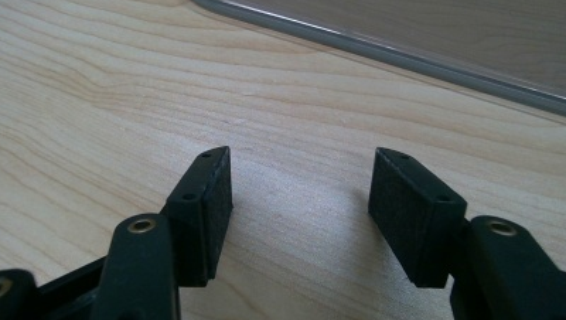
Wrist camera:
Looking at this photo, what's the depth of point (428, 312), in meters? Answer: 0.092
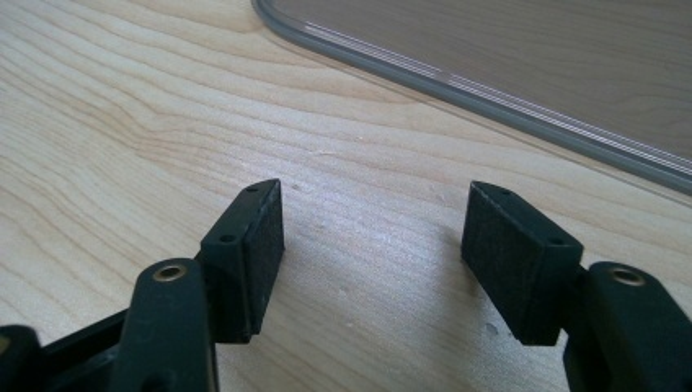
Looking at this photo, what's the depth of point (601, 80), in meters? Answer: 0.141
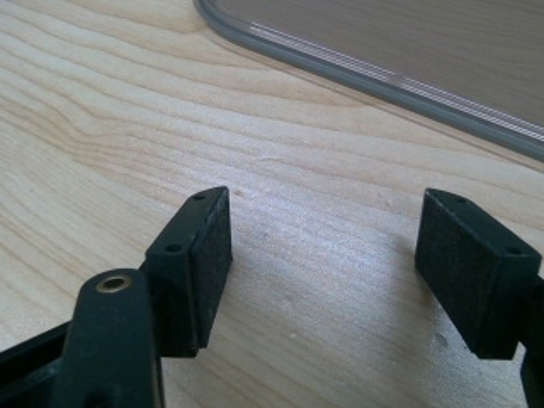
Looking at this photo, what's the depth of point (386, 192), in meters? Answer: 0.116
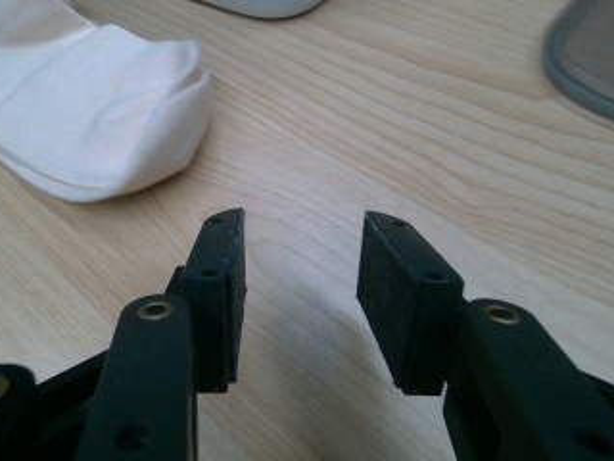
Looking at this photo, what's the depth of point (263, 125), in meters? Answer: 0.164
